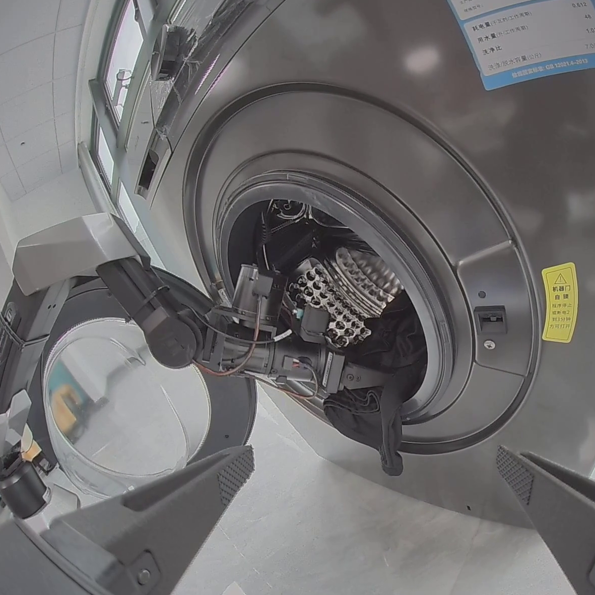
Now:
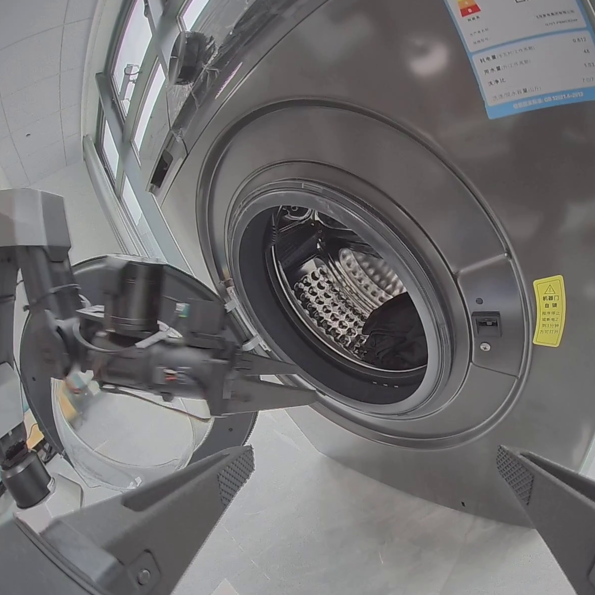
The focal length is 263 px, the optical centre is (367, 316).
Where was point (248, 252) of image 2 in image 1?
[238, 252]
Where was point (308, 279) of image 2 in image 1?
[303, 279]
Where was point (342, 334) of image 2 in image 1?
[340, 335]
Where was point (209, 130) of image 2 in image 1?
[193, 125]
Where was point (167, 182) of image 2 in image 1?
[154, 182]
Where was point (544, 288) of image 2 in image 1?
[554, 277]
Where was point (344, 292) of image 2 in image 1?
[341, 292]
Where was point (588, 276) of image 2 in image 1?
out of view
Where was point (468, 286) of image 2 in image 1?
[469, 278]
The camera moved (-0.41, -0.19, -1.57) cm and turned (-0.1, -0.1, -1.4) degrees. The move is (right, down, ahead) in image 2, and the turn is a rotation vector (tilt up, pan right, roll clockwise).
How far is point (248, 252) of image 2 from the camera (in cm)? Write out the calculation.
Same point in image 1: (238, 252)
Lens distortion: too large to triangulate
Depth by eye ~ 33.0 cm
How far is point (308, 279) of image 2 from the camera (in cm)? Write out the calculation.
Same point in image 1: (303, 279)
Lens distortion: small
Corrected for the turn = (303, 279) rotated by (0.1, 0.1, 1.4) degrees = (304, 277)
Disparity in x = 304 - 308 = -4 px, too small to triangulate
Depth by eye ~ 57.5 cm
